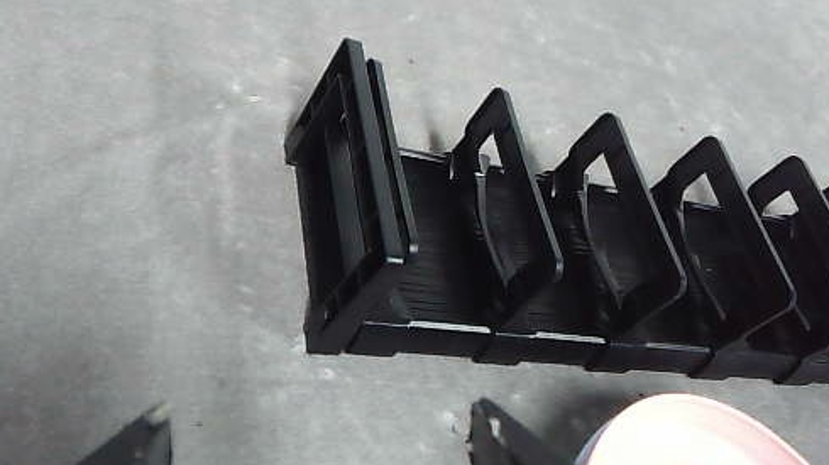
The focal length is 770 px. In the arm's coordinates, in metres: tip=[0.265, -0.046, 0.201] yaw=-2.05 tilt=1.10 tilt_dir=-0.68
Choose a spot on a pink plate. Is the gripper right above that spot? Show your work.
Pink plate: at (677, 452)
Going straight down, the gripper lands: below the image
Offset right in the image ~ 0.232 m
Offset up in the image ~ 0.102 m
Image right, in the arm's axes = (cos(yaw), sin(yaw)) = (cos(-2.05), sin(-2.05)) = (-0.461, -0.887)
Image up, in the arm's axes = (-sin(yaw), cos(yaw)) = (0.887, -0.461)
Move = offset right * image right + offset up * image up = 0.232 * (-0.461, -0.887) + 0.102 * (0.887, -0.461) = (-0.016, -0.253) m
Target = tip + move = (0.265, -0.046) + (-0.016, -0.253) = (0.249, -0.299) m
Distance to move = sqrt((-0.016)**2 + (-0.253)**2) = 0.254 m
Lined up (within 0.02 m)? 0.254 >= 0.02, so no
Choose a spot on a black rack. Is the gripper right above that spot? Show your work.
Black rack: at (455, 254)
Going straight down, the gripper lands: below the image
Offset right in the image ~ 0.136 m
Offset up in the image ~ 0.201 m
Image right, in the arm's axes = (cos(yaw), sin(yaw)) = (cos(-2.05), sin(-2.05)) = (-0.461, -0.887)
Image up, in the arm's axes = (-sin(yaw), cos(yaw)) = (0.887, -0.461)
Move = offset right * image right + offset up * image up = 0.136 * (-0.461, -0.887) + 0.201 * (0.887, -0.461) = (0.116, -0.213) m
Target = tip + move = (0.265, -0.046) + (0.116, -0.213) = (0.381, -0.259) m
Distance to move = sqrt(0.116**2 + (-0.213)**2) = 0.243 m
Lined up (within 0.02 m)? 0.243 >= 0.02, so no
